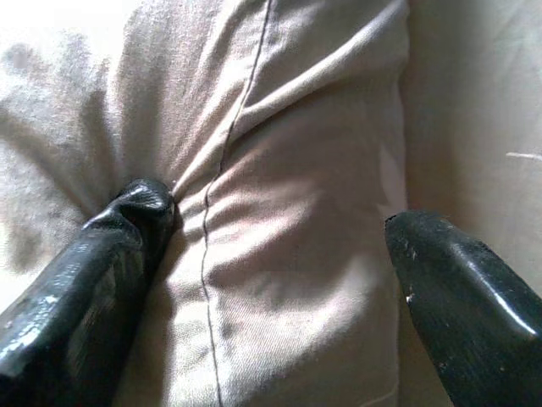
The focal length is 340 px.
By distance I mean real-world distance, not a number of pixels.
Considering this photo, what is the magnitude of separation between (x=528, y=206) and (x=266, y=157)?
13.7cm

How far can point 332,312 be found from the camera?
0.095 meters

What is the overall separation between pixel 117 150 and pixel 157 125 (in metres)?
0.014

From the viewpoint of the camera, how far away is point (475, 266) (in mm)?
66

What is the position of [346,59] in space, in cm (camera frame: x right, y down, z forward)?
(2.3, -4.3, 10.4)

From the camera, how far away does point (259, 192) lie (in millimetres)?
101

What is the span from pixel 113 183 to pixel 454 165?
15.3 centimetres

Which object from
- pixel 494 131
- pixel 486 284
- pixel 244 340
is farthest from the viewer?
pixel 494 131

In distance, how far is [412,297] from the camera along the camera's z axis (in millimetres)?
90

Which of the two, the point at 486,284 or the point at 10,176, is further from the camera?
the point at 10,176

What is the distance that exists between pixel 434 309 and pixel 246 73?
0.080m

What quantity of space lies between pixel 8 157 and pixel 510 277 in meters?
0.122

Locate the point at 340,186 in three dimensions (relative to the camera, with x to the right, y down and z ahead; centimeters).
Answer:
(2.2, -0.4, 10.9)

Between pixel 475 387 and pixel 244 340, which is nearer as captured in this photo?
pixel 475 387

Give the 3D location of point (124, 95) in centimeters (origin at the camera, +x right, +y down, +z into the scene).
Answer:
(-4.3, -3.0, 9.9)

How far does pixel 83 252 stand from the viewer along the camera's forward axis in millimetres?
69

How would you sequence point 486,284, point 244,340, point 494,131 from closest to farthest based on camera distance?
point 486,284
point 244,340
point 494,131

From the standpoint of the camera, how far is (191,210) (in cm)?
10.2

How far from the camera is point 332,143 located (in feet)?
0.354

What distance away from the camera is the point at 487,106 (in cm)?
17.2

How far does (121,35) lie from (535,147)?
185 millimetres

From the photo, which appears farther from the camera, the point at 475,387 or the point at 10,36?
the point at 10,36

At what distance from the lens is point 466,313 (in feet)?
0.218
